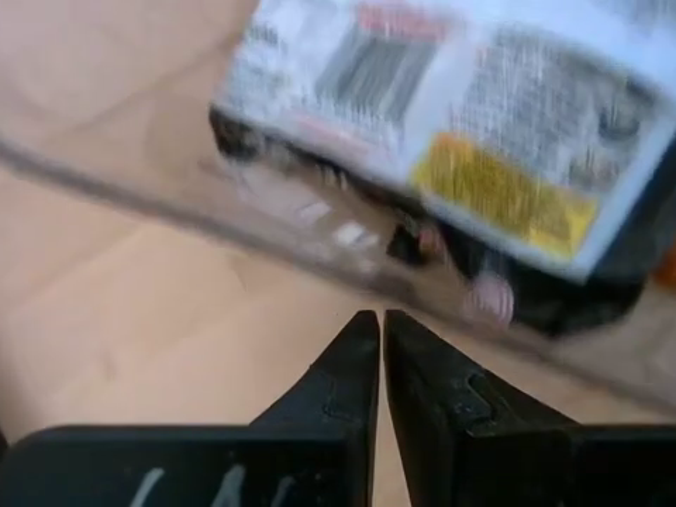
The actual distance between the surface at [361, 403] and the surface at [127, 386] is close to 14 cm.
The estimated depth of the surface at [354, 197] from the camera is 17 cm.
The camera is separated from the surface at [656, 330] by 16 cm.
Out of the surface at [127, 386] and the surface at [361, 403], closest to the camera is the surface at [361, 403].
